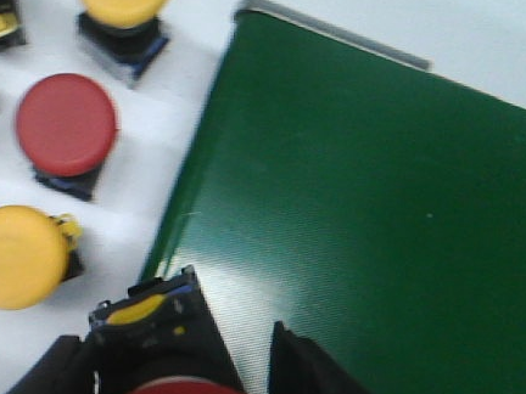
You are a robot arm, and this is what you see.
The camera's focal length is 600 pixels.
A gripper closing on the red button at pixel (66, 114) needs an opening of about 0.037 meters.
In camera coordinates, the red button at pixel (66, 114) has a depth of 0.222 meters.
